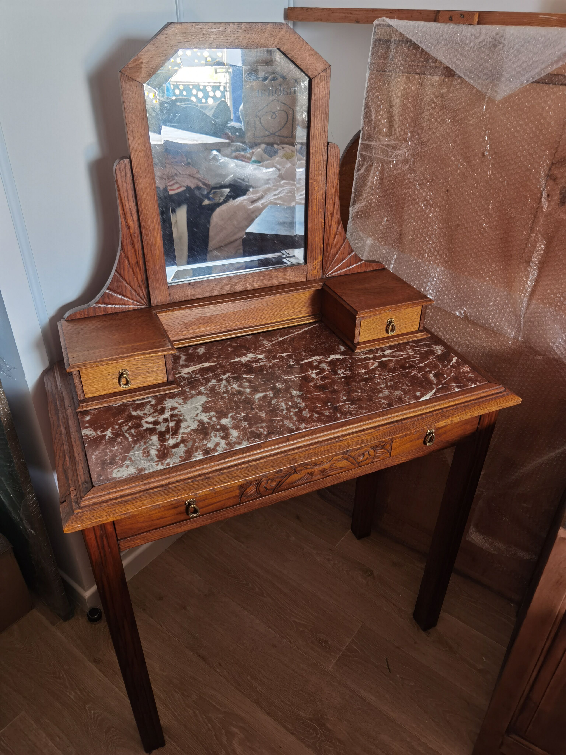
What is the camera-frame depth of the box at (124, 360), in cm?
101.4
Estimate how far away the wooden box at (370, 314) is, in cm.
120.1
